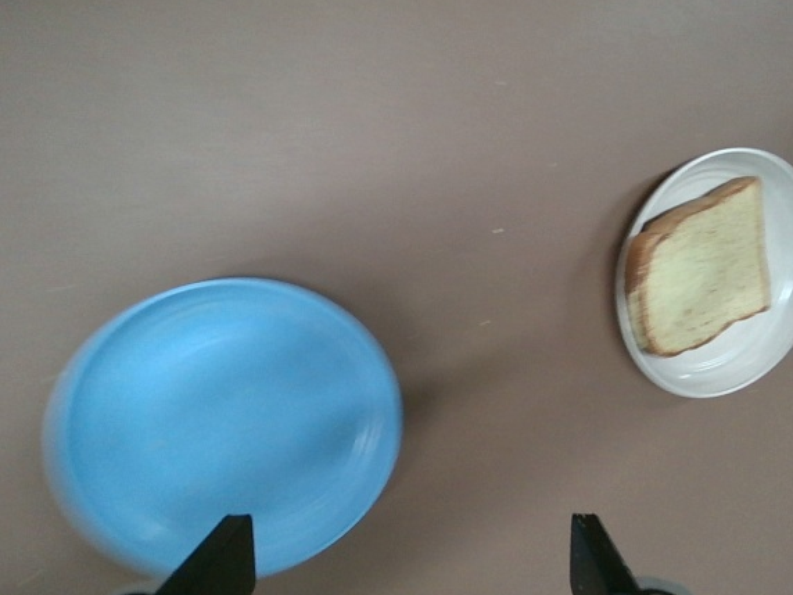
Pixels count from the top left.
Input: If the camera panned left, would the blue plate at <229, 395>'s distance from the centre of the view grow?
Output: No.
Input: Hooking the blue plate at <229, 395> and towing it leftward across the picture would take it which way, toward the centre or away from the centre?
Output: Away from the centre.
